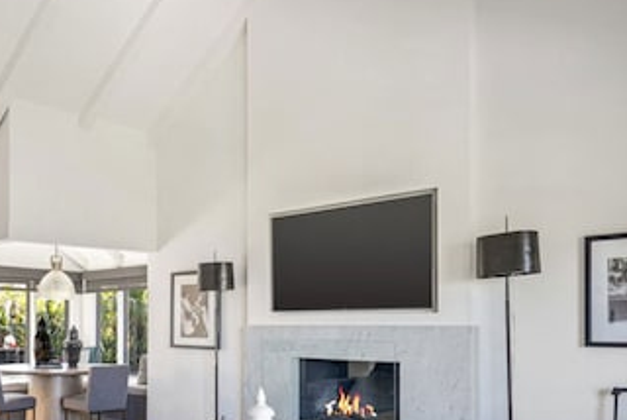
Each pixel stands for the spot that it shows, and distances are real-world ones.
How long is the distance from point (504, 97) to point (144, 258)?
4.64 meters

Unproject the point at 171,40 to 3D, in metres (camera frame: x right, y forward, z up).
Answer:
(-1.29, 6.23, 1.52)

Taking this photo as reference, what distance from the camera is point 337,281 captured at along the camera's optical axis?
5490mm

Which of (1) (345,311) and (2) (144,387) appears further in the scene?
(2) (144,387)

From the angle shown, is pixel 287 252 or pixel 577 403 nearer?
pixel 577 403

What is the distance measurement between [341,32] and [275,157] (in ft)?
3.68

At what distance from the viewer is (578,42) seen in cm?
480

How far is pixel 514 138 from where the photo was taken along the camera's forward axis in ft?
16.3

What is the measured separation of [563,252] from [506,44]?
4.74ft

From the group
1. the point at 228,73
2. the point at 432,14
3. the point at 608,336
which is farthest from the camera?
the point at 228,73

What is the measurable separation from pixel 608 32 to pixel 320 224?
2277 millimetres

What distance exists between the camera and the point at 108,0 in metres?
5.62

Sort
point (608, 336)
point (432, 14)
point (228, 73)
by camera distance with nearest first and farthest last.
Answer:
point (608, 336)
point (432, 14)
point (228, 73)

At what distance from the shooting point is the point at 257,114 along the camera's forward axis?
6117 mm

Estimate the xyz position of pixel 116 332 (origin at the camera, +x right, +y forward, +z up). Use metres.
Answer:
(-2.66, 9.01, -1.65)

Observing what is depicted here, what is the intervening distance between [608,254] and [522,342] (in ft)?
2.50

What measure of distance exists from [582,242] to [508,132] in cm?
88

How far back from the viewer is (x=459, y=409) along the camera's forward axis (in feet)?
15.8

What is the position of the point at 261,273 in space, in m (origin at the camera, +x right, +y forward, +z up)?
(-0.46, 5.97, -0.55)

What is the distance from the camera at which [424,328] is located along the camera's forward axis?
506cm

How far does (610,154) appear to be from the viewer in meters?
4.61

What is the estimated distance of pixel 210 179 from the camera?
658 centimetres

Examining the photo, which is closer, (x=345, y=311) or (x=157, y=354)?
(x=345, y=311)
